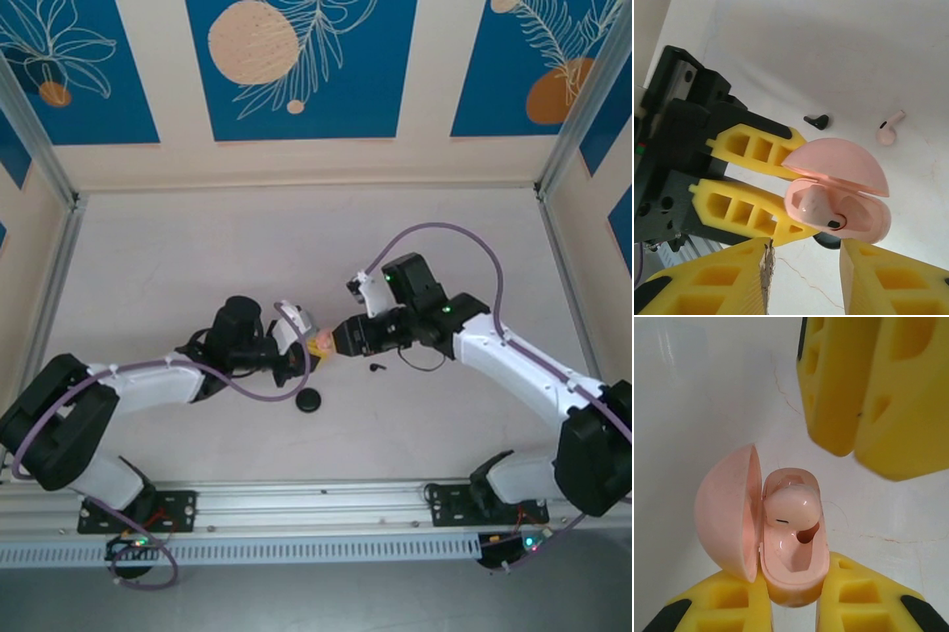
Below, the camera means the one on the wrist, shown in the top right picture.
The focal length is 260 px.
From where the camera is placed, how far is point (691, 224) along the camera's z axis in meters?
0.119

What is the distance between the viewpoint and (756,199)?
0.122 metres

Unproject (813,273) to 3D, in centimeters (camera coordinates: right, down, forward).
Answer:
(2.3, 11.8, 26.2)

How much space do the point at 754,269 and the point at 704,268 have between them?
14 millimetres

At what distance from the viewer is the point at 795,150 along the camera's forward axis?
0.372 feet

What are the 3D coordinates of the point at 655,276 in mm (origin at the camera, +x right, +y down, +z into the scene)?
(-34, 30, 65)

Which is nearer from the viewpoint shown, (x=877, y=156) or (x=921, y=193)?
(x=921, y=193)

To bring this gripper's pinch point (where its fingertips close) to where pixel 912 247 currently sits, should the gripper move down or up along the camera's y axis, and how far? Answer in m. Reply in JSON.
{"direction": "down", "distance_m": 0.040}

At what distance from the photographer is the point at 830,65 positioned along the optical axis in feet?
0.887

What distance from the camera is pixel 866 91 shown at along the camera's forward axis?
0.242m

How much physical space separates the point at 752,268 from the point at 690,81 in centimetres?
10.7

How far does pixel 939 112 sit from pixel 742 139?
0.163 meters

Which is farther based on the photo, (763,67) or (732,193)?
(763,67)

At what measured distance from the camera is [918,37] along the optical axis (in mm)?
216

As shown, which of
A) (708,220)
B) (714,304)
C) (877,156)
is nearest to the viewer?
(714,304)

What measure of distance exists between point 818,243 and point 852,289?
196 millimetres

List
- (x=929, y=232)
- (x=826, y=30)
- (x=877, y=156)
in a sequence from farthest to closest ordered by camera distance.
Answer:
(x=826, y=30) > (x=877, y=156) > (x=929, y=232)

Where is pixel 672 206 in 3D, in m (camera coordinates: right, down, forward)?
(-0.056, 0.023, 0.123)

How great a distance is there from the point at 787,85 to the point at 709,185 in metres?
0.215

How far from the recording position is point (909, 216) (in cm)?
20.9

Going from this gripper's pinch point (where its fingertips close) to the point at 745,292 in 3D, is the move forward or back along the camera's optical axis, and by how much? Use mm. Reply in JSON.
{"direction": "back", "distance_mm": 35}

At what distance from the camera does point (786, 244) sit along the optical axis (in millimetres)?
288

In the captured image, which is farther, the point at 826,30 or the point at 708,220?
the point at 826,30

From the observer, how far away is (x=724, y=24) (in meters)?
0.402

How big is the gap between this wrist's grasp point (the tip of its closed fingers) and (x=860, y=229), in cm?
2.6

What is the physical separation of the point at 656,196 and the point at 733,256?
0.070 metres

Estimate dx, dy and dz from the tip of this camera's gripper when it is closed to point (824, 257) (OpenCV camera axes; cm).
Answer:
(2.7, 6.6, 16.2)
